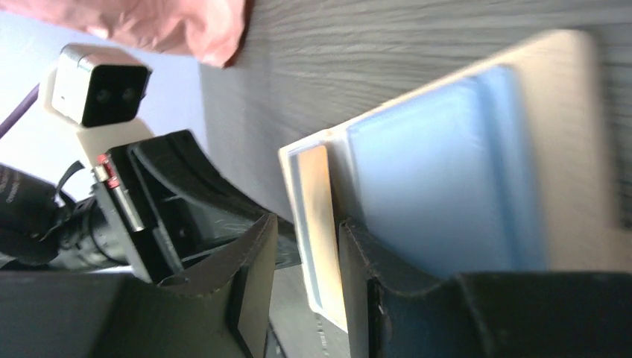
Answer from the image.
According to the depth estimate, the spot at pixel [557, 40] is 66 mm from the camera.
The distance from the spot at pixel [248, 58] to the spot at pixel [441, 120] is 215 mm.
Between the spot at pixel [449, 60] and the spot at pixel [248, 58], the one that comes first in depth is the spot at pixel [449, 60].
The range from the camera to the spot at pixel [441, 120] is 94 mm.
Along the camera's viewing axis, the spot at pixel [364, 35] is 124 mm out.
